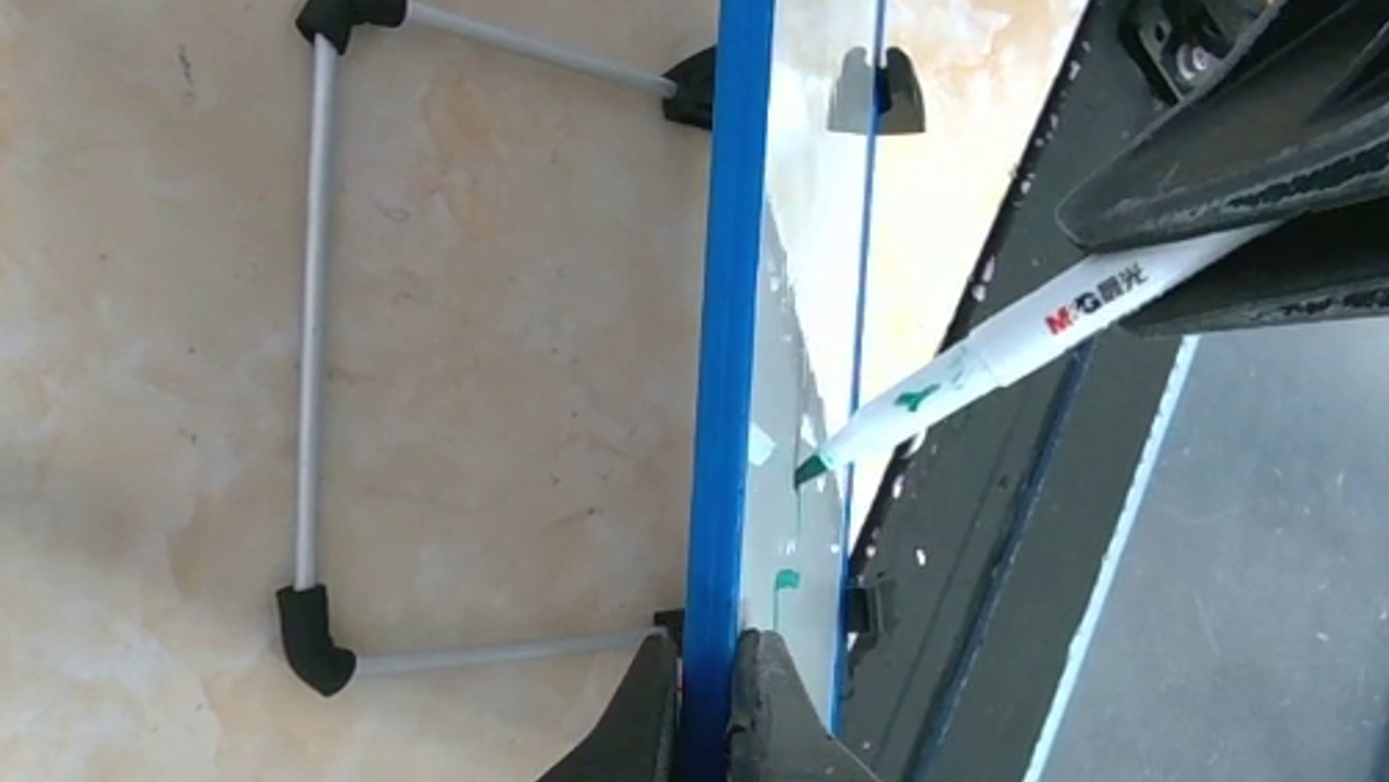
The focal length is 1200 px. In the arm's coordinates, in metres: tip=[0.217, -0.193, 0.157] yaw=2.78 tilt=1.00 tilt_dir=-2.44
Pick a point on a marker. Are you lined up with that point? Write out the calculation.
Marker: at (1108, 285)
Spot straight below the gripper: (311, 572)
Gap right in the image ≈ 0.059 m
Gap up in the image ≈ 0.050 m
Image right, in the arm's axes = (cos(yaw), sin(yaw)) = (cos(2.78), sin(2.78)) = (-0.935, 0.354)
Image up, in the arm's axes = (-sin(yaw), cos(yaw)) = (-0.354, -0.935)
Move = gap right × image right + gap up × image up = 0.059 × (-0.935, 0.354) + 0.050 × (-0.354, -0.935) = (-0.073, -0.026) m
Target = tip + move = (0.217, -0.193) + (-0.073, -0.026) = (0.144, -0.219) m
Distance to move = √((-0.073)² + (-0.026)²) = 0.077 m
Lined up (within 0.02 m)? 0.077 ≥ 0.02, so no
